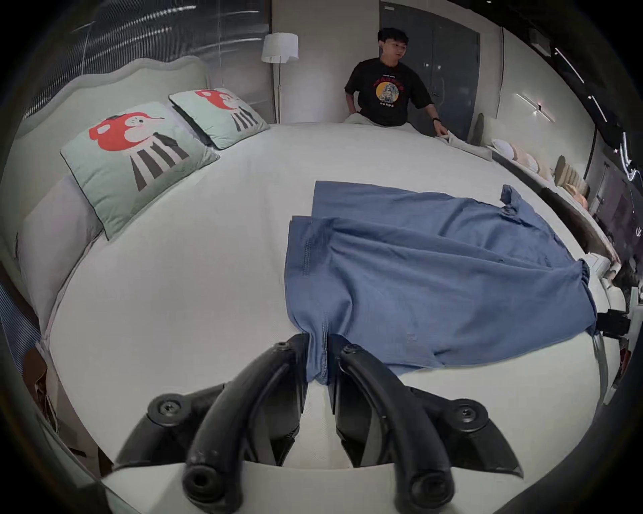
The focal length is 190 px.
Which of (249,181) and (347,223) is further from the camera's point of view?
(249,181)

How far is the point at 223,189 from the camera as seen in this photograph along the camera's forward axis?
33.6 cm

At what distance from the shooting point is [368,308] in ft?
0.555

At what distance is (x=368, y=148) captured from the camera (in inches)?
20.80

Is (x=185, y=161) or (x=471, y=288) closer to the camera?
(x=471, y=288)

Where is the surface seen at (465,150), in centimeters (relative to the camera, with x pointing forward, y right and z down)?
(73.6, 78.6, -58.5)

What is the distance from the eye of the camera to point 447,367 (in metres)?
0.129

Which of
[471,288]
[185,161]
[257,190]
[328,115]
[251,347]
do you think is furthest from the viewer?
[328,115]

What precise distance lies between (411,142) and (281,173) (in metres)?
0.633

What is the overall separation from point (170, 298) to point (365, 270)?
22.2 centimetres

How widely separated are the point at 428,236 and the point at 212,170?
525 mm

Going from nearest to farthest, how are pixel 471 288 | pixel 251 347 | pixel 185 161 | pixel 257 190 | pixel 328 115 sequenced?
pixel 251 347 < pixel 471 288 < pixel 257 190 < pixel 185 161 < pixel 328 115

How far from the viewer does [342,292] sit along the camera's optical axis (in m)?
0.180

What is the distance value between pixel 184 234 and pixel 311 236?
201 millimetres

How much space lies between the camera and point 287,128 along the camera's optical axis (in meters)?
0.835

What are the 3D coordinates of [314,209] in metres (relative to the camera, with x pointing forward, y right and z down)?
(0.273, -0.011, -0.070)

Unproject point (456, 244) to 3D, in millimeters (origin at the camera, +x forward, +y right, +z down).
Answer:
(210, 178, -17)

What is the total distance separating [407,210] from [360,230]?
10.1 cm

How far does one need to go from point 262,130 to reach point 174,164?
2.001ft

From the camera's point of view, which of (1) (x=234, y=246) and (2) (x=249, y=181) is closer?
(1) (x=234, y=246)

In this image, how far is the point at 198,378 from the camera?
11.7cm

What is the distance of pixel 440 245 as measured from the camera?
0.212 meters

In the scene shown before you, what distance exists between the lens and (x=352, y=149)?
50.9 centimetres
